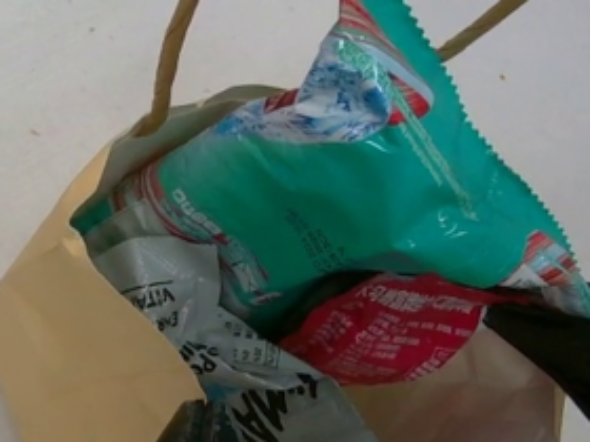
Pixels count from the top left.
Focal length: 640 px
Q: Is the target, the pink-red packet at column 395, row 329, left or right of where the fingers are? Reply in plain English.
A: In the photo, the pink-red packet at column 395, row 329 is found to the right of the gripper.
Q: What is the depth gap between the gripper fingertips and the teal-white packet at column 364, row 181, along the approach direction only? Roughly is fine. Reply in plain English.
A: The remaining forward travel before the fingers are even with the teal-white packet at column 364, row 181 is 3 cm.
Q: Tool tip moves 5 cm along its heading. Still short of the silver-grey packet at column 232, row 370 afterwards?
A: nope
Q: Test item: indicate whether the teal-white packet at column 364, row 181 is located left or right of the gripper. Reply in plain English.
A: For alignment with the teal-white packet at column 364, row 181, the direction of travel is right.
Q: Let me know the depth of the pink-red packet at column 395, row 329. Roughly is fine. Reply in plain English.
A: The depth of the pink-red packet at column 395, row 329 is 19 cm.
